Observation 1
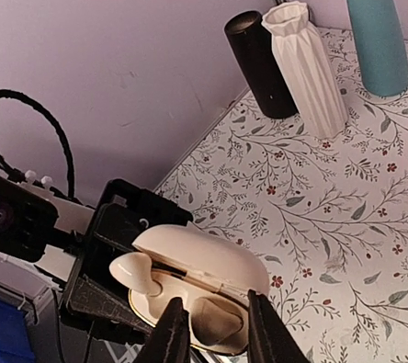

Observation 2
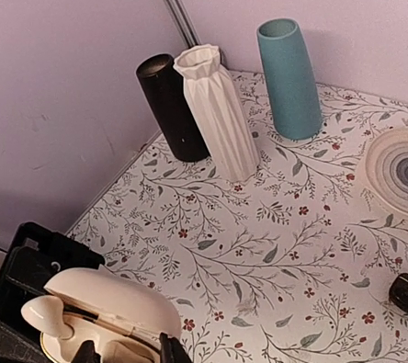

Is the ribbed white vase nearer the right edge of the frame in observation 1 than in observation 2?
yes
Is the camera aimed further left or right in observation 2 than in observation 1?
right
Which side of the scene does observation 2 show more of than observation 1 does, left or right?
right
